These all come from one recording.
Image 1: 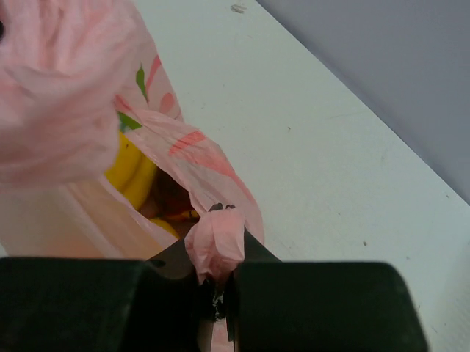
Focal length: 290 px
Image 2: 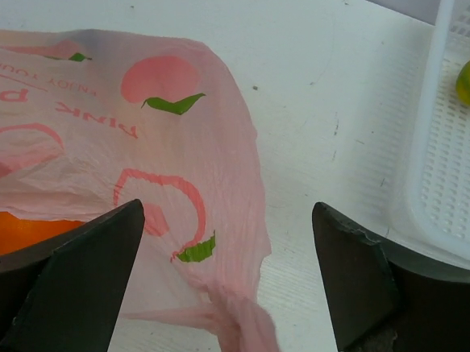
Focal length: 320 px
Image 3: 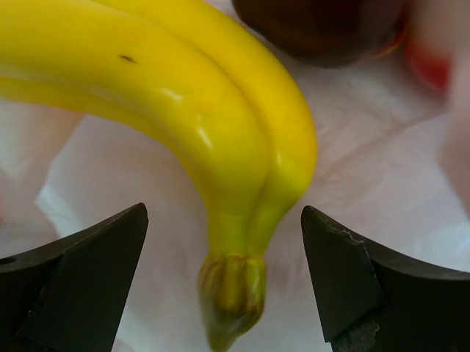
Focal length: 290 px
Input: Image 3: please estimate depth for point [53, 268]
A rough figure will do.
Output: It's about 7 cm away.
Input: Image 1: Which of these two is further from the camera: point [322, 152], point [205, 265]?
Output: Point [322, 152].
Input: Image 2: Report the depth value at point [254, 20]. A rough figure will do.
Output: Somewhere near 43 cm.
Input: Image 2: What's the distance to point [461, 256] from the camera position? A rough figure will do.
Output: It's about 23 cm away.
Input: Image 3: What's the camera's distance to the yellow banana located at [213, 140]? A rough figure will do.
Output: Depth: 11 cm.
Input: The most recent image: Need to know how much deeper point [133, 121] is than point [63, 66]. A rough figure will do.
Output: Looks like 3 cm.
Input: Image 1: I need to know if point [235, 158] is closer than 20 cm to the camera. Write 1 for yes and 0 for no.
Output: 0
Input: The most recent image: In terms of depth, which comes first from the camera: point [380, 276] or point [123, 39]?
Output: Point [380, 276] is closest.
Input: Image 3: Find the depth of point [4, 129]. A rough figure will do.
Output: It's 21 cm away.
